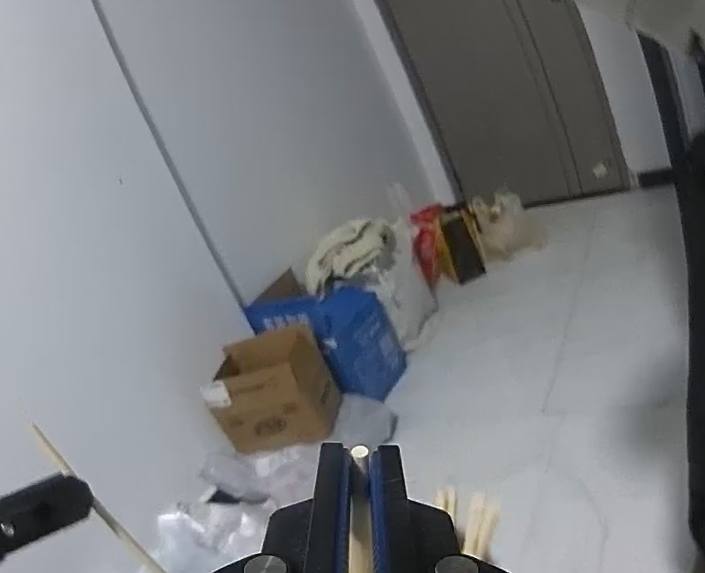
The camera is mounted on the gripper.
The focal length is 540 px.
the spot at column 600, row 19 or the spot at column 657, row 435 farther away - The spot at column 600, row 19
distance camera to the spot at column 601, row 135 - 214.2 cm
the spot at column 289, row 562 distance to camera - 8.5 cm
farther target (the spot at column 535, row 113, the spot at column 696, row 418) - The spot at column 535, row 113
